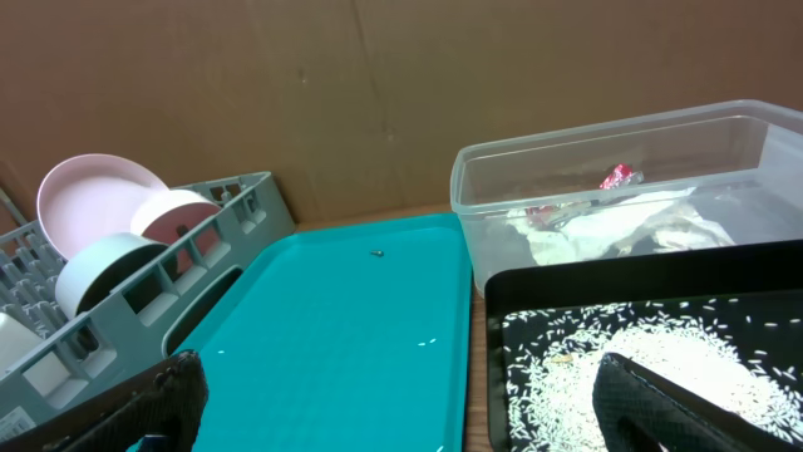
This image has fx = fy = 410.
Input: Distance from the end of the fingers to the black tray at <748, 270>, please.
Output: 0.360 metres in a straight line.
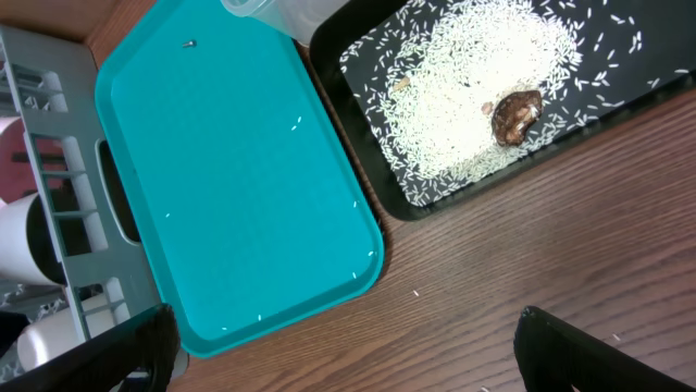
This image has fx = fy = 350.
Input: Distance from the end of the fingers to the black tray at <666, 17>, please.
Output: 0.296 metres in a straight line.
